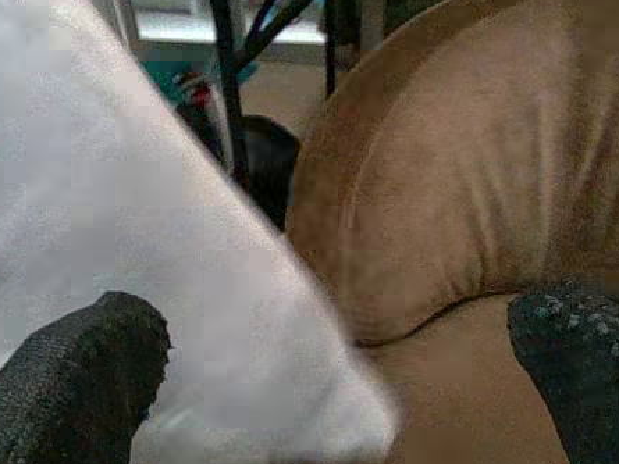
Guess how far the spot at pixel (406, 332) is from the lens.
The spot at pixel (406, 332) is at a depth of 67.0 cm.

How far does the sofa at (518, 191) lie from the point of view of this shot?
Along the camera's viewing axis, the sofa at (518, 191) is 63.7 cm out.

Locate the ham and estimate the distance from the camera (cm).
No ham in view, so I can't say.

